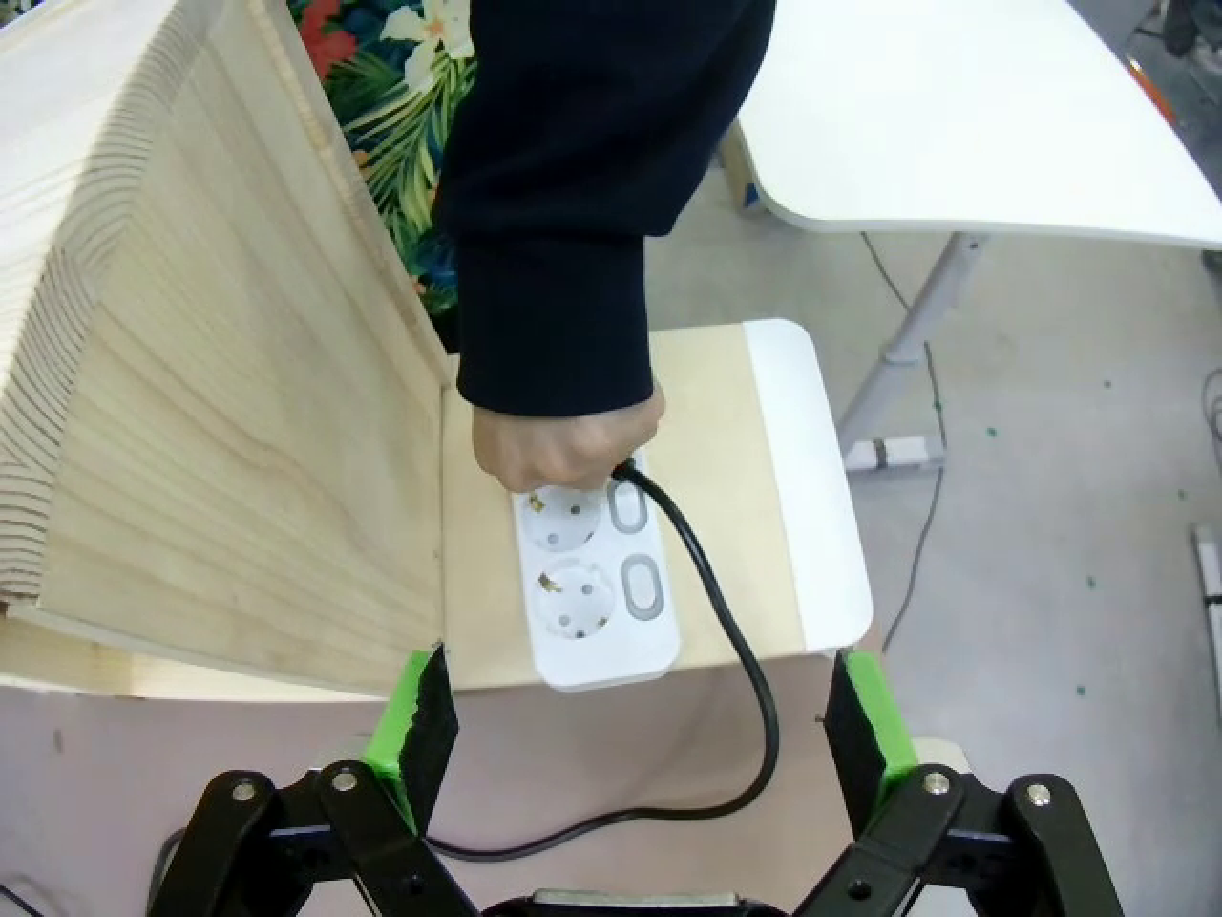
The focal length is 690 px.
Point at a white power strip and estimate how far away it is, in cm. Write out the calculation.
Position in the image: (596, 583)
Endpoints: (523, 596), (666, 572)
Size in the image = sqrt((666 - 523)^2 + (596 - 572)^2) = 145 px
True size: about 6.8 cm
Distance from the camera = focal length * true size / size in the image = 690 * 6.8 / 145 = 32.4 cm
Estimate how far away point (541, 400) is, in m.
0.24
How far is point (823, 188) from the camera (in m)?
0.54
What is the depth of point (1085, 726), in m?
1.15
